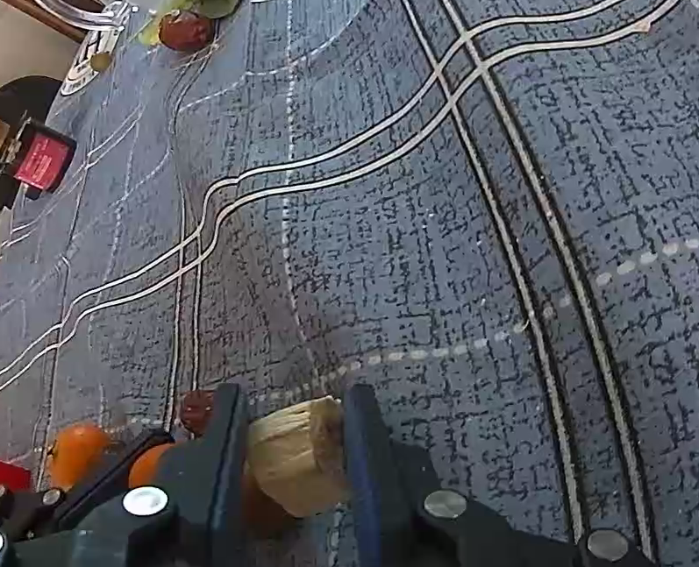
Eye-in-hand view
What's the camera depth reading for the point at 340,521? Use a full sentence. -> The camera is separated from the point at 340,521 by 13.8 cm.
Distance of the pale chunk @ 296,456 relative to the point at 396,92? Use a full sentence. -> Between the point at 396,92 and the pale chunk @ 296,456, the distance is 13.1 cm.
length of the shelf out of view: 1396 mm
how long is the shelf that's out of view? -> 1396 mm
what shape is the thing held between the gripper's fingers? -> roughly blocky, with uneven edges
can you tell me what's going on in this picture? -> a dark gripper is holding a light, woody-looking piece above a patterned cloth with pale lines running across it. a few orange and reddish-brown roundish things sit near the bottom left, and there are more odds and ends towards the top left.
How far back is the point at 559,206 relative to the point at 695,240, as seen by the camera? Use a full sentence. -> The distance from the camera to the point at 559,206 exceeds that to the point at 695,240 by 2.2 cm.
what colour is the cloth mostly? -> greyish blue
